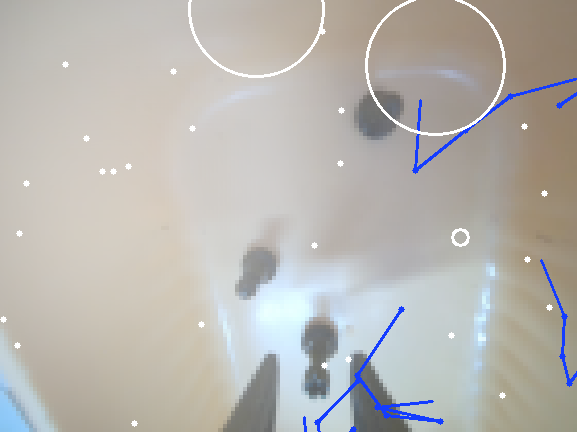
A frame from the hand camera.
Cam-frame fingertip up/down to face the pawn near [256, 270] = up
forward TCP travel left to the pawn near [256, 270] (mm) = 22
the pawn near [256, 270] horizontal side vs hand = left
